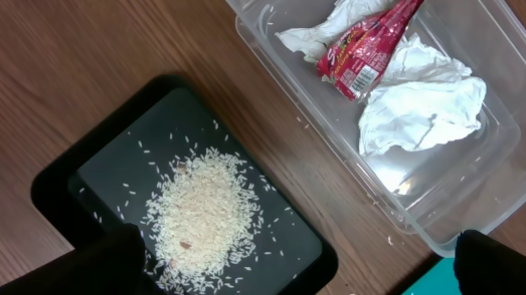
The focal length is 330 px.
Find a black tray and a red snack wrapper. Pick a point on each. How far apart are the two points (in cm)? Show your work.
Black tray: at (79, 188), depth ≈ 34.4 cm
Red snack wrapper: at (354, 61), depth ≈ 34.6 cm
Difference in the image plane ≈ 32.1 cm
Depth difference = 34.6 - 34.4 = 0.2 cm
Straight-line distance = sqrt(difference in the image plane^2 + depth difference^2) = sqrt(32.1^2 + 0.2^2) = 32.1 cm
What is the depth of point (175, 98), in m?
0.35
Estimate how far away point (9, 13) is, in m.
0.34
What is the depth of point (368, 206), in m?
0.38
